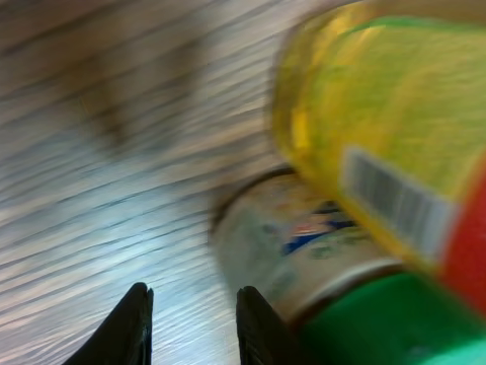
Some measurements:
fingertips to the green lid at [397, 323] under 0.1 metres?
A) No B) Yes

B)

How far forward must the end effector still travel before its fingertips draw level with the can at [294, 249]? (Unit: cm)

1.5 centimetres

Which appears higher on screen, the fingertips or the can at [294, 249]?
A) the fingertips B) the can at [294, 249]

B)

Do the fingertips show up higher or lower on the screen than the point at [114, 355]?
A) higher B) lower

A)

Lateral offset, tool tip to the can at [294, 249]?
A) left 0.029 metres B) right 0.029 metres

B)

